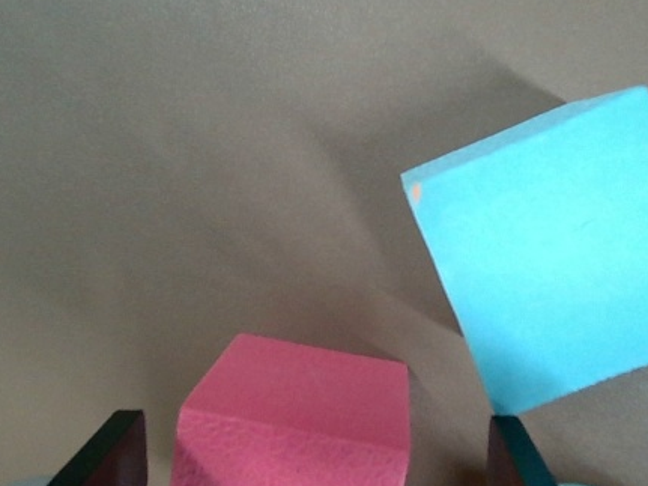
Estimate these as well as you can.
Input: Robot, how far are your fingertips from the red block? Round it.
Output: 0.03 m
